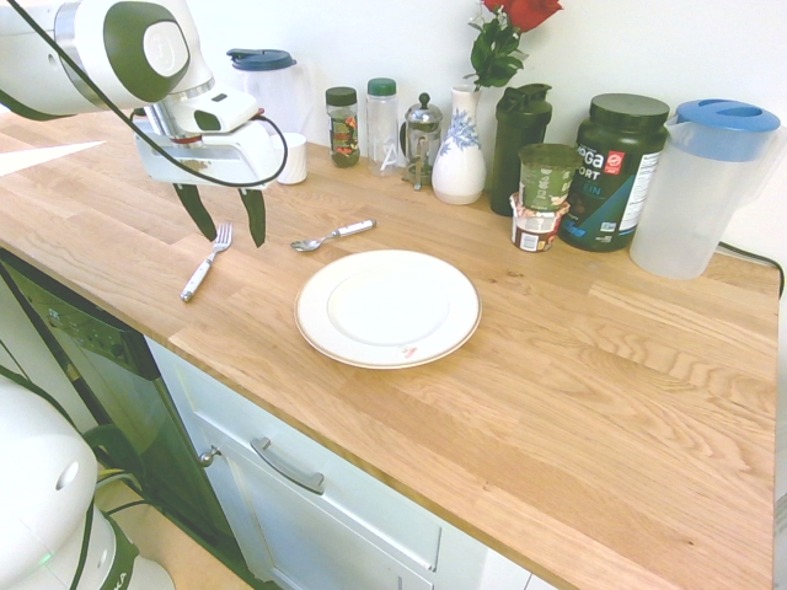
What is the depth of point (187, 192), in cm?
66.6
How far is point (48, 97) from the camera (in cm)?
45.9
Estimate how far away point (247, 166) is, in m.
0.588
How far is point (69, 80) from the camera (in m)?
0.444
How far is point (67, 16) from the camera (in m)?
0.429
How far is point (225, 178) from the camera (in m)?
0.614
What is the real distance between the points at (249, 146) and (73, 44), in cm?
18.4
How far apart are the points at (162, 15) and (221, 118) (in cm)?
11.2
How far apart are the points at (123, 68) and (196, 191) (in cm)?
24.9
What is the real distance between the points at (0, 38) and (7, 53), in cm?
1.2
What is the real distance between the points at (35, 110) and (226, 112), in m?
0.179
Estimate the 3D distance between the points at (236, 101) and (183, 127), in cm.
6.7
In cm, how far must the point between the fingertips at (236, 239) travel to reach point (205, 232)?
4.6
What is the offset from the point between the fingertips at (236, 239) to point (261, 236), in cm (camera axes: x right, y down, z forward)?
4.3, 0.0, -2.6
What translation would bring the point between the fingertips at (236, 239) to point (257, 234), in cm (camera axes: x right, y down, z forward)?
4.1, -0.3, -3.6
